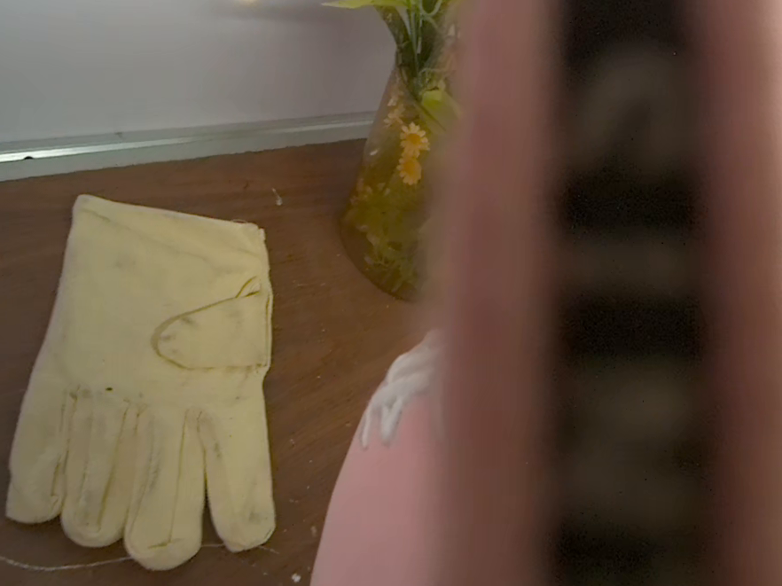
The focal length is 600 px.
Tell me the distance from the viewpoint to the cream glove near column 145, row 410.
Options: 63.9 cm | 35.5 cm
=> 35.5 cm
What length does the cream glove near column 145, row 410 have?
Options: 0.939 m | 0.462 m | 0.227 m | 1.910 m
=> 0.227 m
